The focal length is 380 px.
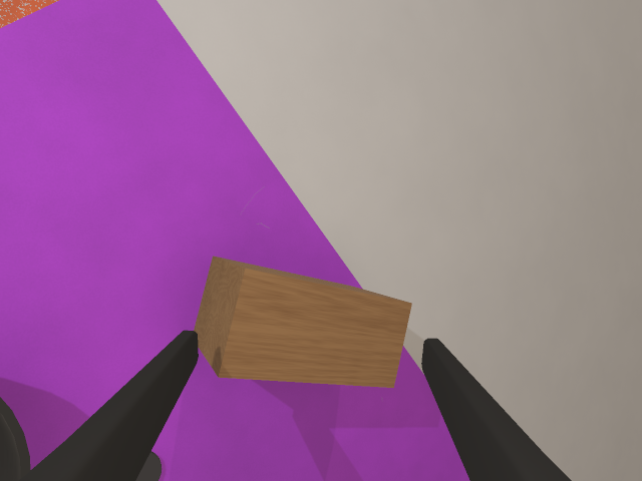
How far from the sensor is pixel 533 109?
1.054ft

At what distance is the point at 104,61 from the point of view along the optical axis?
0.557ft

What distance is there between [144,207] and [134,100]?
0.05 m

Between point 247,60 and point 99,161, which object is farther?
point 247,60

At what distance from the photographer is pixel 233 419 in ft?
0.68

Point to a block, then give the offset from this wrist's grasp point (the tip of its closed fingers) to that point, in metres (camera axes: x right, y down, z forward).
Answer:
(298, 328), offset (-0.006, -0.004, 0.019)

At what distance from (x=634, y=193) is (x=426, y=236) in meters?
0.31

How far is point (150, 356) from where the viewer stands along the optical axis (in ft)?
0.61

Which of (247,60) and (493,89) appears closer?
(247,60)

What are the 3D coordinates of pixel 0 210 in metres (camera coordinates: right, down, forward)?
(-0.131, -0.012, 0.155)

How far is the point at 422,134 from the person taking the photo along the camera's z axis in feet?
0.86

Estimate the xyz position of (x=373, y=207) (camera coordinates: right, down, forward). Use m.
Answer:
(0.034, -0.021, 0.246)

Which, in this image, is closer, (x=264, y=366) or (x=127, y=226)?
(x=264, y=366)

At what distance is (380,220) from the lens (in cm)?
25.0

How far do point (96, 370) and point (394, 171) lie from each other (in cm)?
20.2

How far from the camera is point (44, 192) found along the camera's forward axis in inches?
6.36

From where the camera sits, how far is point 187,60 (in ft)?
0.61

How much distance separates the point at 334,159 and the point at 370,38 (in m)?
0.08
